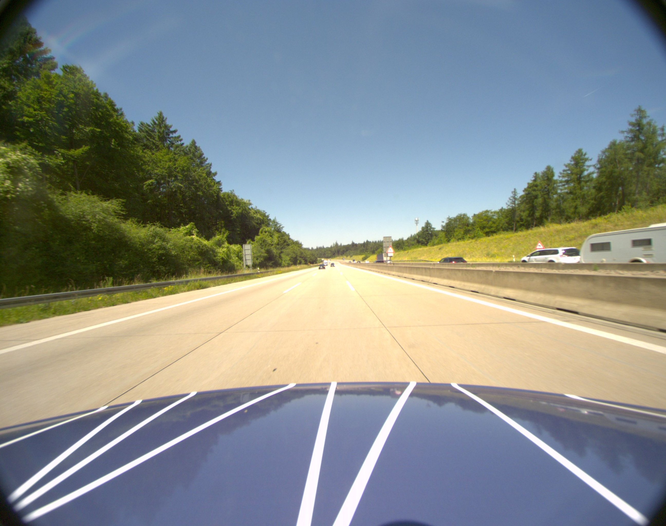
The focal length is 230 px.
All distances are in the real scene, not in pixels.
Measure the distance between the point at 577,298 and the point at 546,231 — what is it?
43.8 m

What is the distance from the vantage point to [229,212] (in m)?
71.3

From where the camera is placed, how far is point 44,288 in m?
11.2

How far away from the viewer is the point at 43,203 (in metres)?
10.5

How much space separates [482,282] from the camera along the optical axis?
9.80m

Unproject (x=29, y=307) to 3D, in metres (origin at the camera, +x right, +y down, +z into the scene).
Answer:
(-10.17, 1.38, 7.80)

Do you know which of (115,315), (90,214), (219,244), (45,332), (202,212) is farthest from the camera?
(202,212)

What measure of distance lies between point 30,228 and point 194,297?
24.5 ft

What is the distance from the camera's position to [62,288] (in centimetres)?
1204

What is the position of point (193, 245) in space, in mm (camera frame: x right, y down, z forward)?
(-14456, -2043, 23971)

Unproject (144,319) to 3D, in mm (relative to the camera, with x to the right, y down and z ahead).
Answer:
(-6360, 1797, 7812)

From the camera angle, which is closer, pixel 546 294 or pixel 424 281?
pixel 546 294

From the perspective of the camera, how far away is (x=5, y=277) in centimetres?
1028

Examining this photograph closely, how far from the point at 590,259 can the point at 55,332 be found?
93.6ft

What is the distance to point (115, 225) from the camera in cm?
1367

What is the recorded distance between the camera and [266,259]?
51.9 meters

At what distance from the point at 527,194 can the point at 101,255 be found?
286ft

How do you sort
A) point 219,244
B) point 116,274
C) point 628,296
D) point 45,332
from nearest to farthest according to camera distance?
point 628,296, point 45,332, point 116,274, point 219,244

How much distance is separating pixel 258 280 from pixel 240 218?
183 feet

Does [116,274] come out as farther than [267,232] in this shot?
No

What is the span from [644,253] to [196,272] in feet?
112

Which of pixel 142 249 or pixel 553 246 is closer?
pixel 142 249

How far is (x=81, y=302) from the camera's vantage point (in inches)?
368
